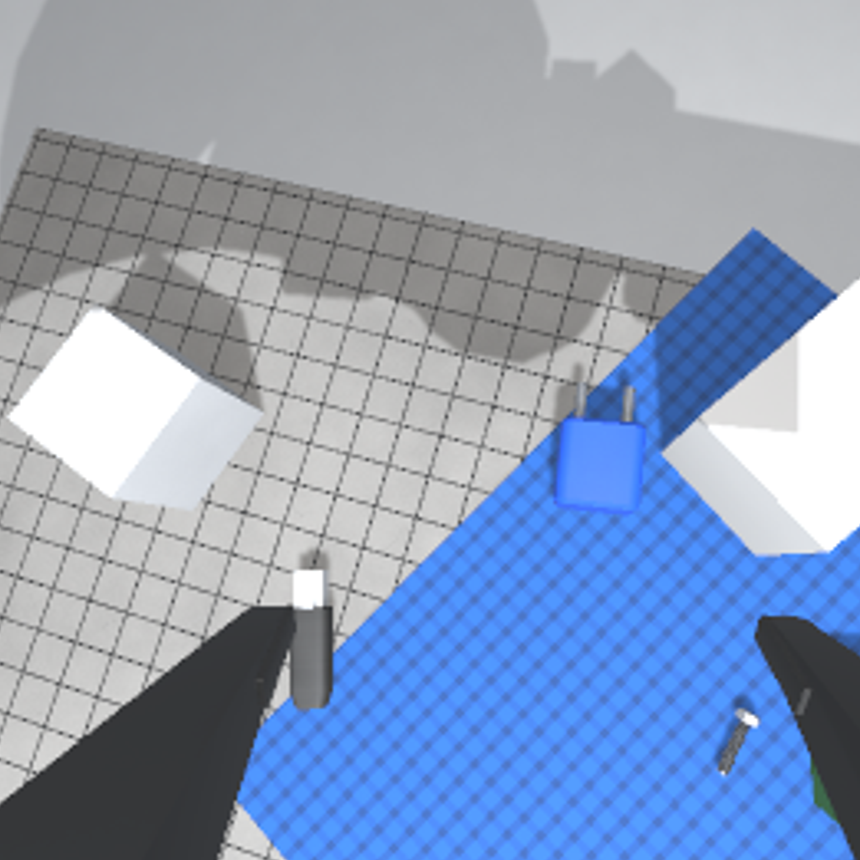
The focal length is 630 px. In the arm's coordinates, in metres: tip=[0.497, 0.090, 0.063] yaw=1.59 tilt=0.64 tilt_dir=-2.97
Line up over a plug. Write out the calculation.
Plug: at (601, 459)
Spot straight below the gripper: (537, 590)
Offset right in the picture ≈ 0.024 m
Offset up in the picture ≈ 0.051 m
Picture right, in the arm's axes = (cos(yaw), sin(yaw)) = (cos(1.59), sin(1.59)) = (-0.019, 1.000)
Picture up, in the arm's axes = (-sin(yaw), cos(yaw)) = (-1.000, -0.019)
Move = offset right × picture right + offset up × picture up = 0.024 × (-0.019, 1.000) + 0.051 × (-1.000, -0.019) = (-0.051, 0.023) m
Goal = tip + move = (0.497, 0.090) + (-0.051, 0.023) = (0.446, 0.113) m
Length of the move = √((-0.051)² + 0.023²) = 0.056 m
Lined up to begin with (within 0.02 m)? 0.056 ≥ 0.02, so no
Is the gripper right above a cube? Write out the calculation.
Cube: at (133, 413)
Spot straight below the gripper: (537, 590)
Offset right in the picture ≈ -0.147 m
Offset up in the picture ≈ 0.062 m
Picture right, in the arm's axes = (cos(yaw), sin(yaw)) = (cos(1.59), sin(1.59)) = (-0.019, 1.000)
Picture up, in the arm's axes = (-sin(yaw), cos(yaw)) = (-1.000, -0.019)
Move = offset right × picture right + offset up × picture up = -0.147 × (-0.019, 1.000) + 0.062 × (-1.000, -0.019) = (-0.059, -0.148) m
Goal = tip + move = (0.497, 0.090) + (-0.059, -0.148) = (0.438, -0.058) m
Length of the move = √((-0.059)² + (-0.148)²) = 0.159 m
Lined up (within 0.02 m)? 0.159 ≥ 0.02, so no
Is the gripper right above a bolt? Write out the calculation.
Bolt: at (736, 739)
Spot straight below the gripper: (537, 590)
Offset right in the picture ≈ 0.075 m
Offset up in the picture ≈ -0.053 m
Picture right, in the arm's axes = (cos(yaw), sin(yaw)) = (cos(1.59), sin(1.59)) = (-0.019, 1.000)
Picture up, in the arm's axes = (-sin(yaw), cos(yaw)) = (-1.000, -0.019)
Move = offset right × picture right + offset up × picture up = 0.075 × (-0.019, 1.000) + (-0.053) × (-1.000, -0.019) = (0.052, 0.076) m
Goal = tip + move = (0.497, 0.090) + (0.052, 0.076) = (0.549, 0.166) m
Length of the move = √(0.052² + 0.076²) = 0.092 m
Lined up (within 0.02 m)? 0.092 ≥ 0.02, so no
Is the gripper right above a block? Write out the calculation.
Block: at (845, 410)
Spot straight below the gripper: (537, 590)
Offset right in the picture ≈ 0.094 m
Offset up in the picture ≈ 0.059 m
Picture right, in the arm's axes = (cos(yaw), sin(yaw)) = (cos(1.59), sin(1.59)) = (-0.019, 1.000)
Picture up, in the arm's axes = (-sin(yaw), cos(yaw)) = (-1.000, -0.019)
Move = offset right × picture right + offset up × picture up = 0.094 × (-0.019, 1.000) + 0.059 × (-1.000, -0.019) = (-0.061, 0.093) m
Goal = tip + move = (0.497, 0.090) + (-0.061, 0.093) = (0.436, 0.183) m
Length of the move = √((-0.061)² + 0.093²) = 0.111 m
Lined up (within 0.02 m)? 0.111 ≥ 0.02, so no
